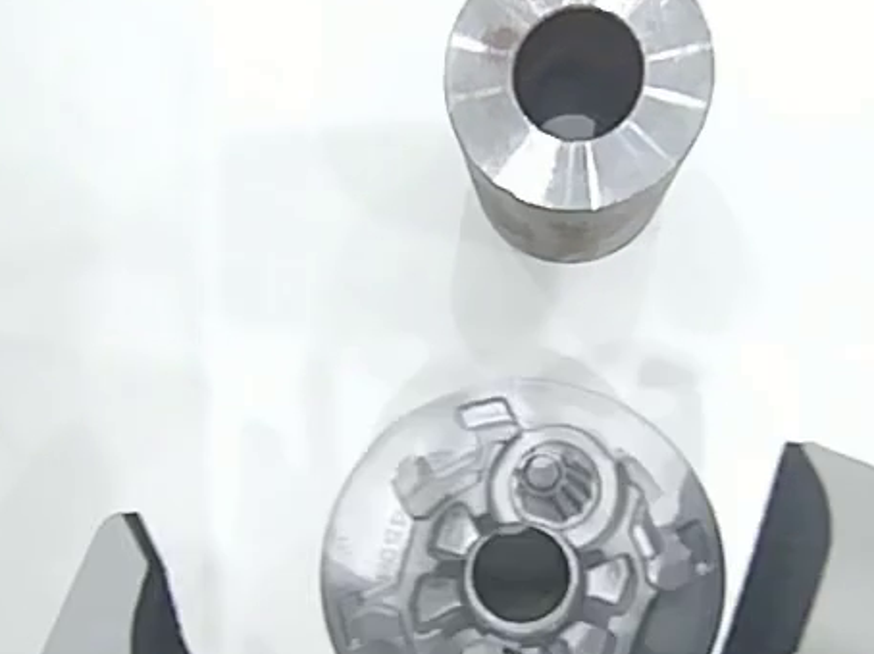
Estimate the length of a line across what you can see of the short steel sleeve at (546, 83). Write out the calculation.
Actual size ~ 3.7 cm
Edges: (450, 35), (688, 154)
Size in pixels = sqrt((688 - 450)**2 + (154 - 35)**2) = 266 px
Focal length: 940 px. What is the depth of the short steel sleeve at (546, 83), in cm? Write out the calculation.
Distance from the camera = focal length * actual size / size in pixels = 940 * 3.7 / 266 = 13.1 cm
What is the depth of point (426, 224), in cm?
18.2
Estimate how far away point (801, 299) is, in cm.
17.8
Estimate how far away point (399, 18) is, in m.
0.178
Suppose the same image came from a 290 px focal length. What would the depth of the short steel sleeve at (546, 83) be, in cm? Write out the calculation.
Distance from the camera = focal length * actual size / size in pixels = 290 * 3.7 / 266 = 4.0 cm
